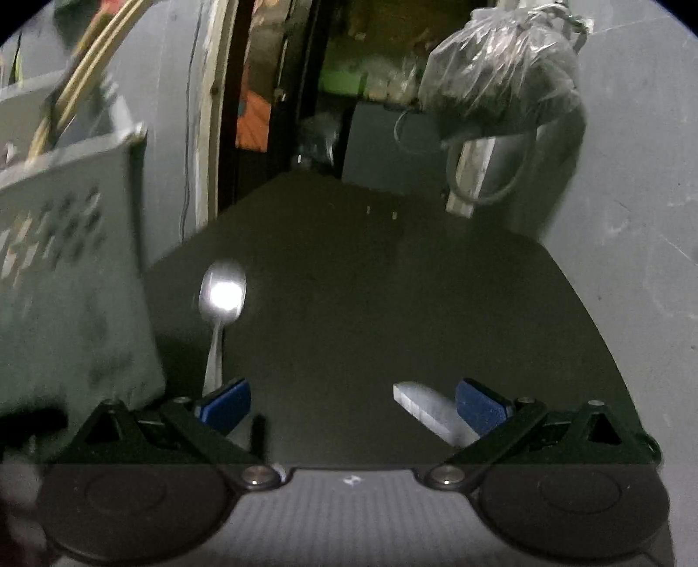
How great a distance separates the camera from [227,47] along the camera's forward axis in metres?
0.61

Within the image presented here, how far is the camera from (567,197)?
1.436 ft

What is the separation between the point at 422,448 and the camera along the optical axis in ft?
0.55

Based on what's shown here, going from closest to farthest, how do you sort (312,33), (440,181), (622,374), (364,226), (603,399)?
(603,399) < (622,374) < (364,226) < (440,181) < (312,33)

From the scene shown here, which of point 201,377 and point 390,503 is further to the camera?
point 201,377

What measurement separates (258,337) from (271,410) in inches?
2.37

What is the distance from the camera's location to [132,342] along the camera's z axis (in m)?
0.12

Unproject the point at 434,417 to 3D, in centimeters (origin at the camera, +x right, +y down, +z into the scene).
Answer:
(4.9, 6.9, 18.6)

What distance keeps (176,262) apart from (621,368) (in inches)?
18.51

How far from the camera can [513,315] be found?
298mm

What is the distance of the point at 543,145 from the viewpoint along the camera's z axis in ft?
1.70

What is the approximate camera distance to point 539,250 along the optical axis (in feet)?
1.58

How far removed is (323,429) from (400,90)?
1921 mm

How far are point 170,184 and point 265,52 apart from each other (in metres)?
0.92

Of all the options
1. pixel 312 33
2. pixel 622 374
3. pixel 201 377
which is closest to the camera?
pixel 201 377

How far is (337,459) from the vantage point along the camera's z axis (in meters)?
0.15

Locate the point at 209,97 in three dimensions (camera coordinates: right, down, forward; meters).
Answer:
(-0.390, -0.560, 0.675)

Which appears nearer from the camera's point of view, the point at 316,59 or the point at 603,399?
the point at 603,399

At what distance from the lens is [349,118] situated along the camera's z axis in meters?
1.61

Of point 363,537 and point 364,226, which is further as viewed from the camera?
point 364,226

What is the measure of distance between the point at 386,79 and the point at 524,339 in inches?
72.48

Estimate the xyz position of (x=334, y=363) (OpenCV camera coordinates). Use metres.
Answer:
(-0.013, 0.038, 0.210)

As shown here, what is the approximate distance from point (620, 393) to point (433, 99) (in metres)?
0.47
